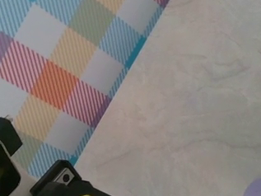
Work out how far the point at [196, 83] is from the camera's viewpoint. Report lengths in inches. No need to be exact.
22in
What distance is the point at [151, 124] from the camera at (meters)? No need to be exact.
0.60m
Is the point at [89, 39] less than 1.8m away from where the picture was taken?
yes
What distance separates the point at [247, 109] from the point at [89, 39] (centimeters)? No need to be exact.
44cm
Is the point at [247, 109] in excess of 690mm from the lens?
no
